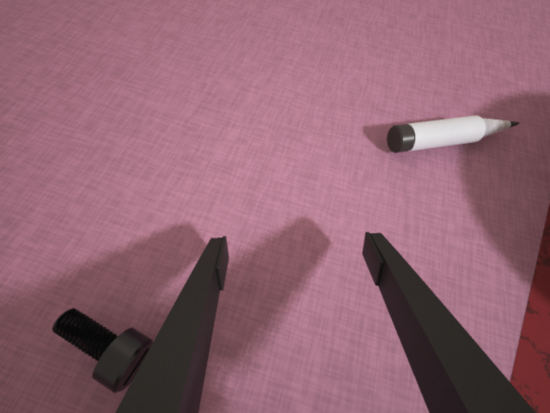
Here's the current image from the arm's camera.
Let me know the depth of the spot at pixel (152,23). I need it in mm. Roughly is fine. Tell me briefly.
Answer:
The camera is 244 mm from the spot at pixel (152,23).
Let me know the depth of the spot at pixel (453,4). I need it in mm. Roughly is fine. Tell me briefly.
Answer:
The camera is 291 mm from the spot at pixel (453,4).
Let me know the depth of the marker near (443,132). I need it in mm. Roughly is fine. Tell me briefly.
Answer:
The camera is 192 mm from the marker near (443,132).
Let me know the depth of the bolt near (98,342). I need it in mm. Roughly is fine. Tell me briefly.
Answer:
The camera is 124 mm from the bolt near (98,342).
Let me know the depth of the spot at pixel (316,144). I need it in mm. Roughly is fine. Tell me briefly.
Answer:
The camera is 200 mm from the spot at pixel (316,144).
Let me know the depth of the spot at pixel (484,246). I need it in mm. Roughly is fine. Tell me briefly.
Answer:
The camera is 176 mm from the spot at pixel (484,246).
